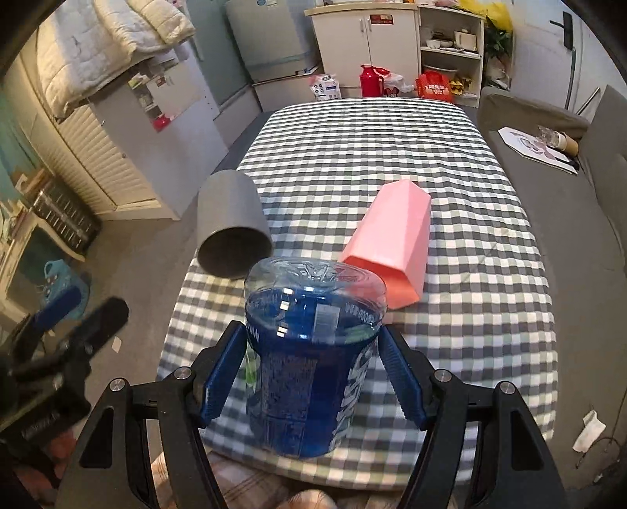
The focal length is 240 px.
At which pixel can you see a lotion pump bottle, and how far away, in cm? I can't spot any lotion pump bottle.
Which is more close to camera, the point at [413, 205] or the point at [363, 447]? the point at [363, 447]
Point to any worktop, then give the depth in cm. [450, 195], 23.4 centimetres
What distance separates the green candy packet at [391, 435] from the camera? There isn't a green candy packet in this view.
